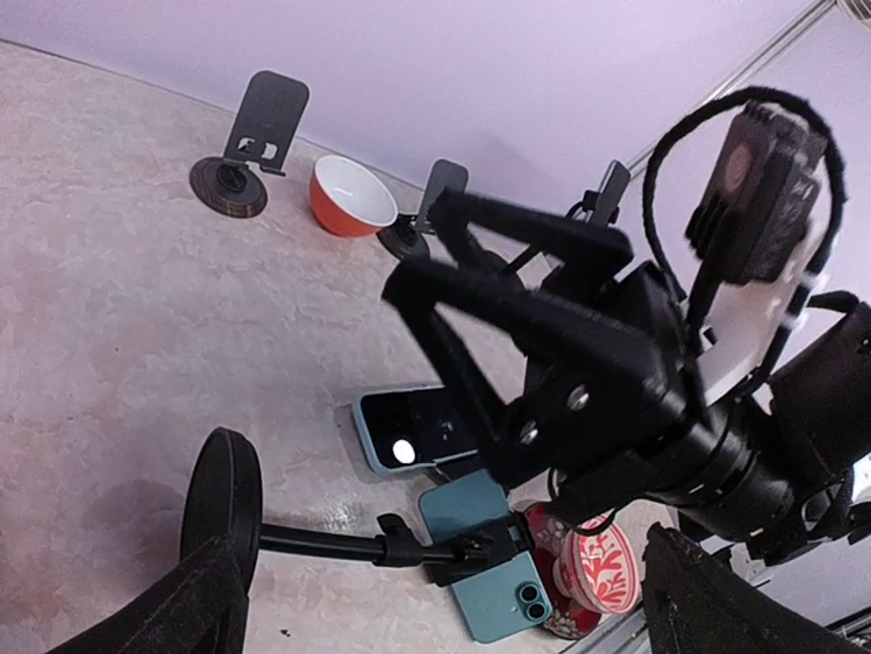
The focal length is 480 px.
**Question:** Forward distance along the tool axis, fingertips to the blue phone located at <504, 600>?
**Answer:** Roughly 15.5 cm.

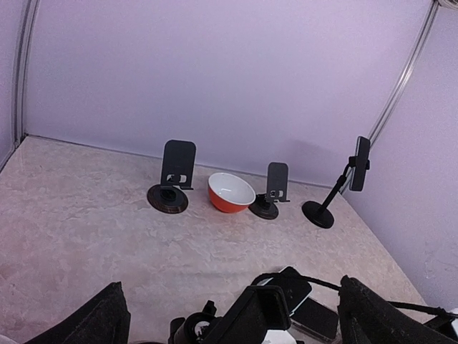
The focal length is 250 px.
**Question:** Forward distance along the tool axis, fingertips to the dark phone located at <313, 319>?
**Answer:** Roughly 17.3 cm.

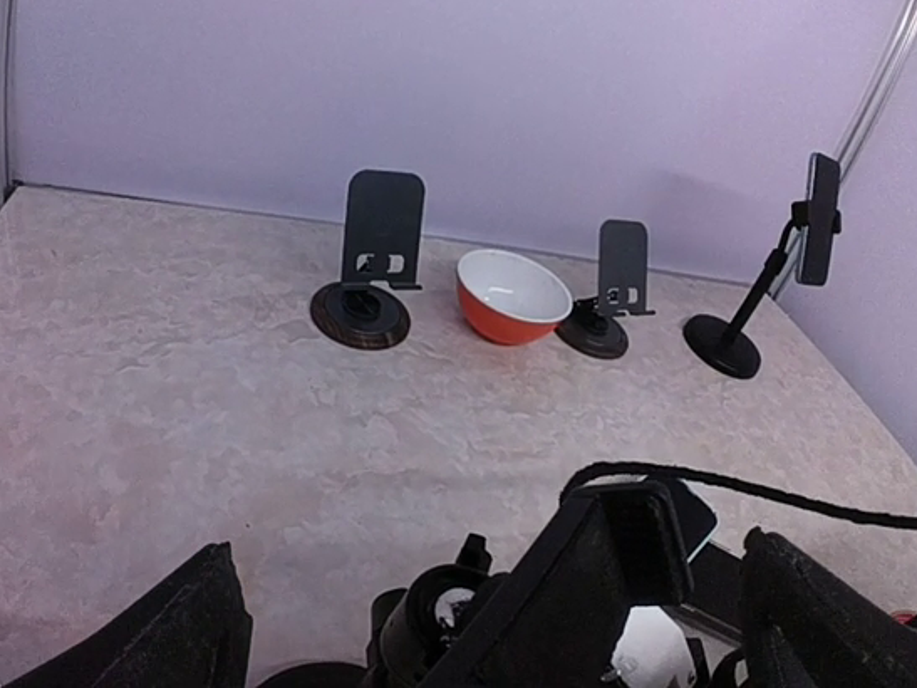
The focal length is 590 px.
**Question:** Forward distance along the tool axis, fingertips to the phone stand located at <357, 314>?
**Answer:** Roughly 39.6 cm.

